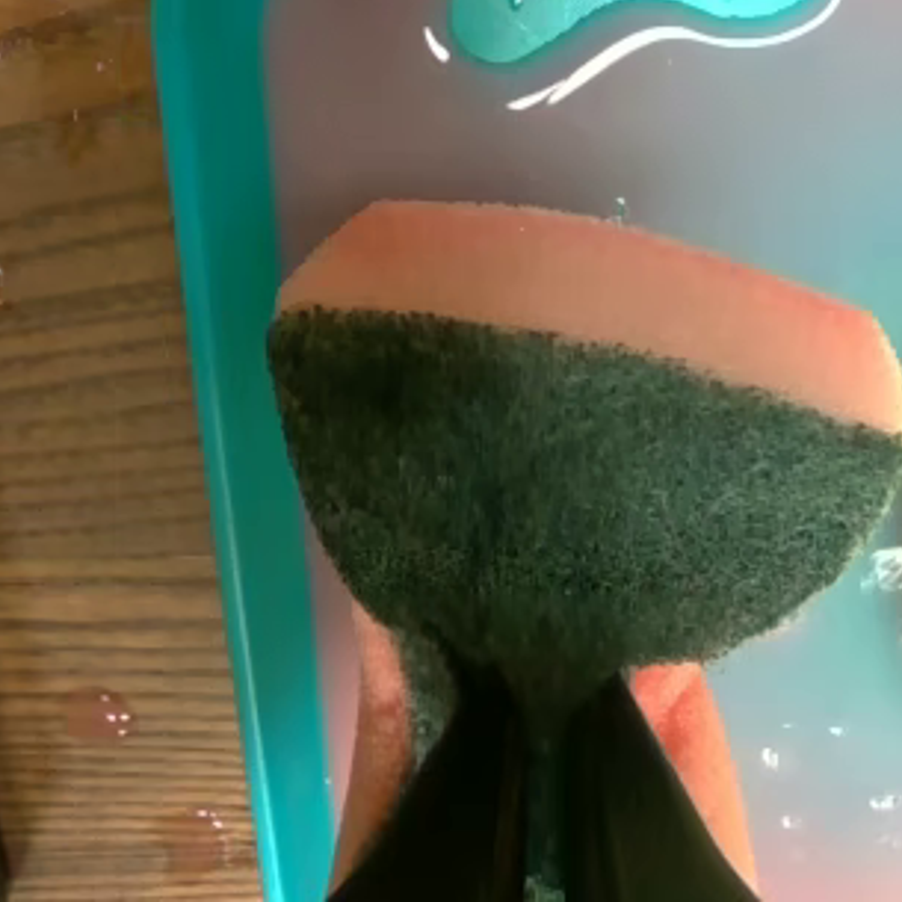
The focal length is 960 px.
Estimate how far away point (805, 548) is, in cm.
8.4
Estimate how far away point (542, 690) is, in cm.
8.4
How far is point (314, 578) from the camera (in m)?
0.186
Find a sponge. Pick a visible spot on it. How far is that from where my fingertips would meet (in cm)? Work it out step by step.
Where the fingertips would meet: at (537, 712), depth ≈ 9.5 cm
Sponge: at (604, 424), depth ≈ 8.0 cm
Ahead = object depth − fingertip depth = 8.0 − 9.5 = -1.5 cm
Right of the fingertips ≈ 0.6 cm
Down from the fingertips ≈ -2.9 cm
Total distance = √(ahead² + right² + down²) = √((-1.5)² + 0.6² + (-2.9)²) = 3.3 cm
